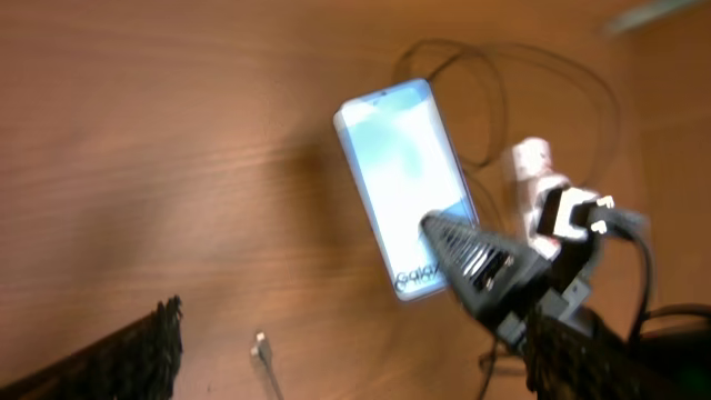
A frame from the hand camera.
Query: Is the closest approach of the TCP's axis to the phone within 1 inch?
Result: No
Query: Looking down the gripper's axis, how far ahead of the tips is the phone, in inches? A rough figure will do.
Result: 7 inches
